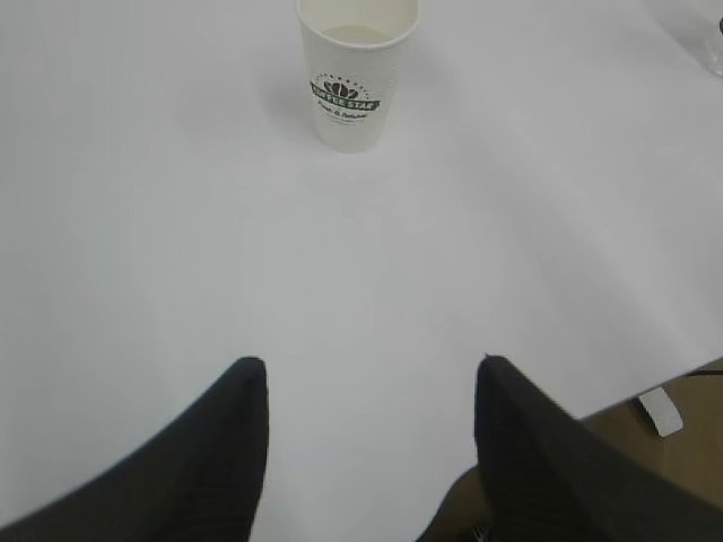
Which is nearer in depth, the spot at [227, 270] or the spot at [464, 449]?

The spot at [464, 449], by the look of it.

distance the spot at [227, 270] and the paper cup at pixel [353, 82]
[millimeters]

That's roughly 162mm.

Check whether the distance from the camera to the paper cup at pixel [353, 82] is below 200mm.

no

